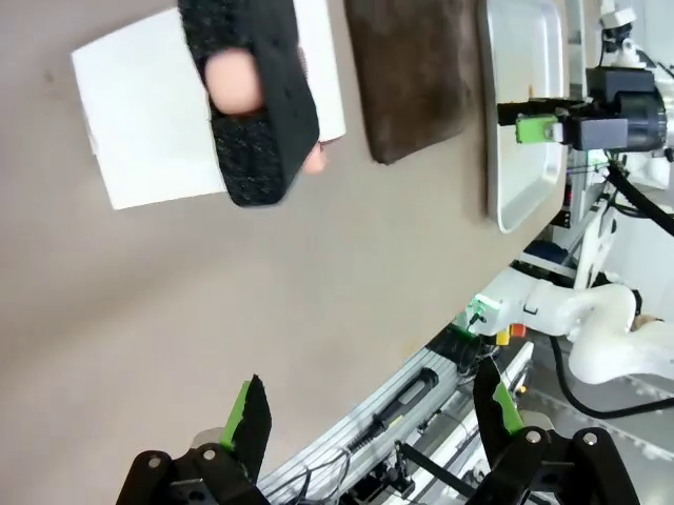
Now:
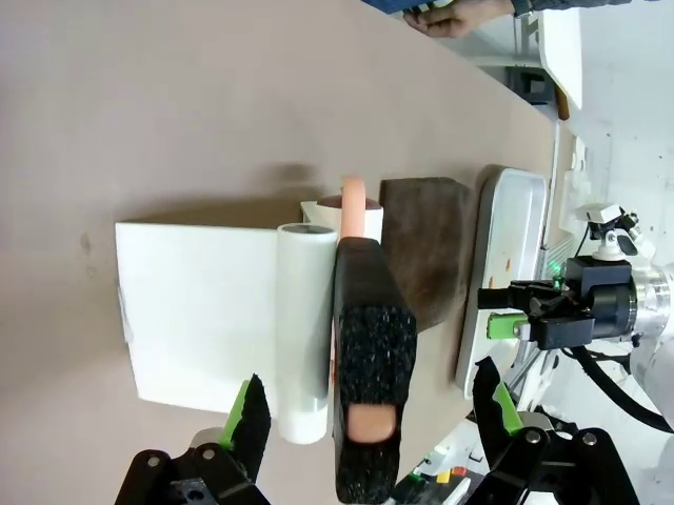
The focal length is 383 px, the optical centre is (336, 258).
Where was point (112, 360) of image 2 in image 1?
[84, 175]
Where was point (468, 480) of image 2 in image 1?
[529, 345]
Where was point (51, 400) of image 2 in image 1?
[33, 225]
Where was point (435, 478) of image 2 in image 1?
[494, 339]
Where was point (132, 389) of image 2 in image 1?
[106, 201]
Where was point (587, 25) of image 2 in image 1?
out of view
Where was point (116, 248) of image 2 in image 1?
[75, 73]
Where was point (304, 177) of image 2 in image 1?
out of view
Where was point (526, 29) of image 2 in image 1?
out of view
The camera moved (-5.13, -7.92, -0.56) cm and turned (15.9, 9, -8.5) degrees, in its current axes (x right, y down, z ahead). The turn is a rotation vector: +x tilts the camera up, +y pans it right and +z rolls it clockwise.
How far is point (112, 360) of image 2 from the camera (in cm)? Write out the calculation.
In image 1: (84, 175)
Lens distortion: too large to triangulate
Depth ≈ 18.2 cm
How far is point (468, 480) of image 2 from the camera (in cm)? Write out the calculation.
In image 1: (529, 345)
Lens distortion: too large to triangulate
Depth ≈ 111.1 cm
